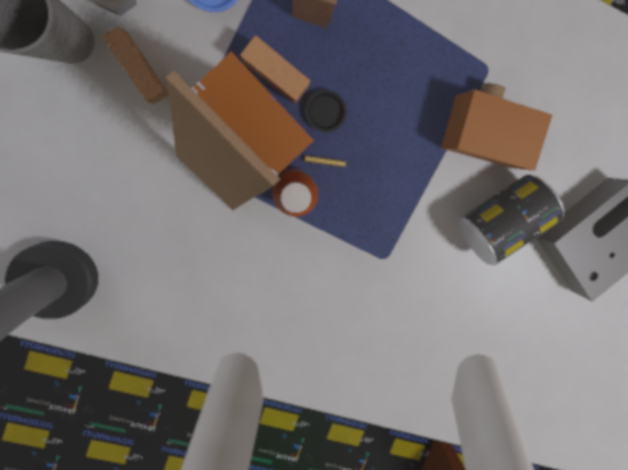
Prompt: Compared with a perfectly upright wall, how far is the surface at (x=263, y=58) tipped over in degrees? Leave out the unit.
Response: 89

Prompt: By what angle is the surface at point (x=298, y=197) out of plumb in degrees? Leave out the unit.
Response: 90

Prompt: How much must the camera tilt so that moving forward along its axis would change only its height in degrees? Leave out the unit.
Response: 13

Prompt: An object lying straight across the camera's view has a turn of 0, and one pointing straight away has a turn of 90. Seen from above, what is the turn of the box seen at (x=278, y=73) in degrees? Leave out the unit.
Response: 37

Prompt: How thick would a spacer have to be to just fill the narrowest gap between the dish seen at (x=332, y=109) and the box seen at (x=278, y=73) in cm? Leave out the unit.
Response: 0.9

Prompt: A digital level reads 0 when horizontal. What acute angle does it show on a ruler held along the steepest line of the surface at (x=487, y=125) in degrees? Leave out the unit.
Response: 0

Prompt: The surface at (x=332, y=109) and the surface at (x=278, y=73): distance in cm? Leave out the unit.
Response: 8.4

